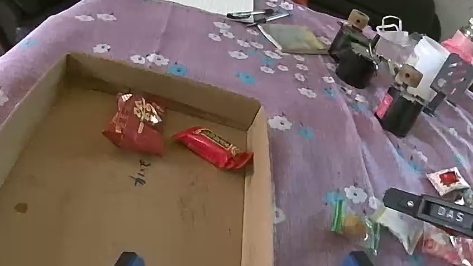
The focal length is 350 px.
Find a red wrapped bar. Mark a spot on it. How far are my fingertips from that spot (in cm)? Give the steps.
Where the fingertips would meet: at (242, 256), depth ≈ 13.1 cm
Red wrapped bar: at (213, 146), depth ≈ 29.7 cm
Ahead = object depth - fingertip depth = 29.7 - 13.1 = 16.6 cm
Right of the fingertips ≈ -2.6 cm
Down from the fingertips ≈ -5.2 cm
Distance = √(ahead² + right² + down²) = √(16.6² + (-2.6)² + (-5.2)²) = 17.6 cm
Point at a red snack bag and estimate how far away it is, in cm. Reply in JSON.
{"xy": [137, 123], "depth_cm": 27.9}
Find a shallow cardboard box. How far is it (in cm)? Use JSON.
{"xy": [253, 246], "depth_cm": 24.2}
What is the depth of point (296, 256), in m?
0.271
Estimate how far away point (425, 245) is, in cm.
31.3
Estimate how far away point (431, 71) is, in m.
0.518
